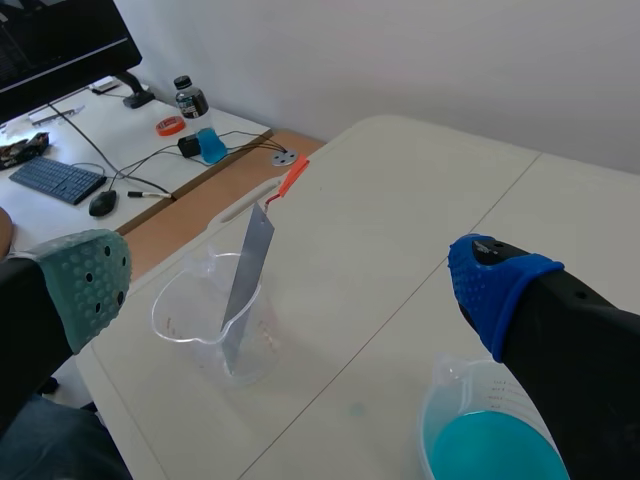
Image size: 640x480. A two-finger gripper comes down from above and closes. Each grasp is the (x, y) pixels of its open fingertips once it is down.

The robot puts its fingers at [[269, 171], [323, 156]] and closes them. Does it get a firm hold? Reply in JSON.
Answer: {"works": false, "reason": "misses"}

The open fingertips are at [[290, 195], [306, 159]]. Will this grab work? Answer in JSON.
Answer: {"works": false, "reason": "finger_hits_object"}

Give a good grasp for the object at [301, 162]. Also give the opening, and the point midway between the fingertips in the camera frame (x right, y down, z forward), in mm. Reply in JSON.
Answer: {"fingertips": [[273, 188], [307, 187]], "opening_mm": 49, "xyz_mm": [-48, -67, 534]}

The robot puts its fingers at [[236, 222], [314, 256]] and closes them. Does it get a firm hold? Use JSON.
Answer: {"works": false, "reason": "off_balance"}

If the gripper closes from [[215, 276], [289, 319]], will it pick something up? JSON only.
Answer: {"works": true}

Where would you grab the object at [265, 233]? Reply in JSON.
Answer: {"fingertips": [[220, 293], [279, 315]]}

